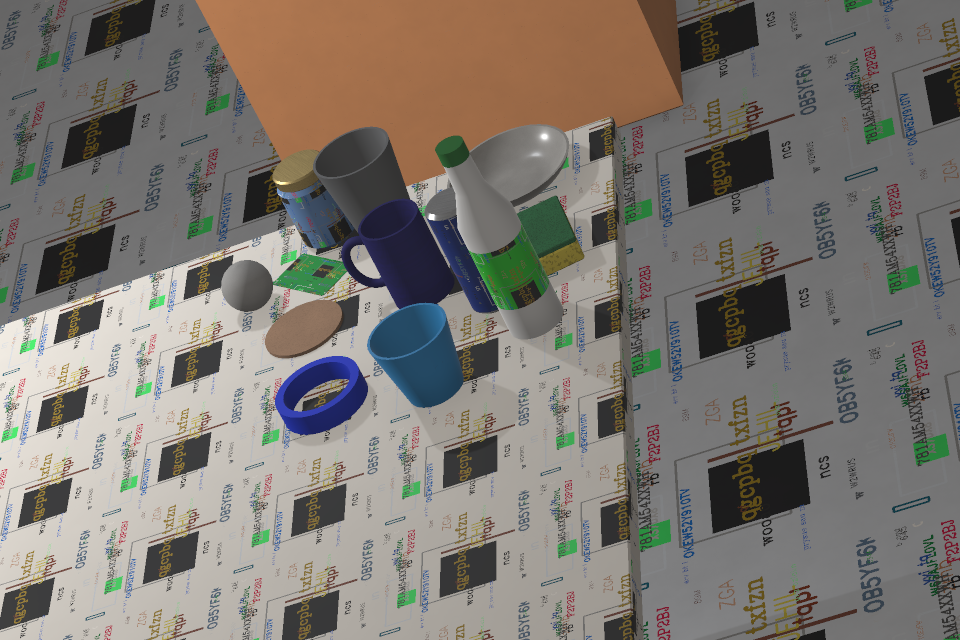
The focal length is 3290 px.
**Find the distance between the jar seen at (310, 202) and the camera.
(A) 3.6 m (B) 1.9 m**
A

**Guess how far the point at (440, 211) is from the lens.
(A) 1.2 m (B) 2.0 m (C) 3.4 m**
C

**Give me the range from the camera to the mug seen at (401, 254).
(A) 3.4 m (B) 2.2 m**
A

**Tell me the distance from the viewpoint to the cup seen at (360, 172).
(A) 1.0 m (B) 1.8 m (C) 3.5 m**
C

